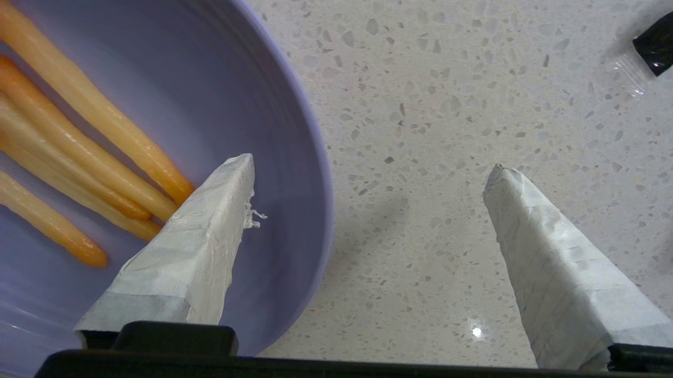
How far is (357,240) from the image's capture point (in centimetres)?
16.0

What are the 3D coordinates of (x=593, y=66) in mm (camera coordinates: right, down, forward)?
(95, -47, 125)

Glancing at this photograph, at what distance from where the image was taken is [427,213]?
6.05 inches

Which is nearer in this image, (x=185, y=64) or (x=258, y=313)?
(x=185, y=64)

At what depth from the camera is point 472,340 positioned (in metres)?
0.192

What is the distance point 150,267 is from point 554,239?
0.324ft

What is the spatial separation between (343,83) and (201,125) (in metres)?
0.057

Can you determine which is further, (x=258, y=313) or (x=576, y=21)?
(x=258, y=313)

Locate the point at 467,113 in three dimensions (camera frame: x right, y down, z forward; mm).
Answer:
(51, -31, 133)

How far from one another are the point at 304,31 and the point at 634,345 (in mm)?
123

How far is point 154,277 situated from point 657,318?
106 millimetres

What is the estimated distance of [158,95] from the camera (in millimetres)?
125

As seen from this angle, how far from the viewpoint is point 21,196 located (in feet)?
0.441

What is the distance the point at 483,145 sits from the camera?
13.9cm

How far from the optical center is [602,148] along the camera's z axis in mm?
140

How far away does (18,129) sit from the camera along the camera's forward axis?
4.72 inches

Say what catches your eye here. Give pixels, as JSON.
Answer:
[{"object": "plate", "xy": [294, 158]}]

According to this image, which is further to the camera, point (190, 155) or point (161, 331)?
point (190, 155)
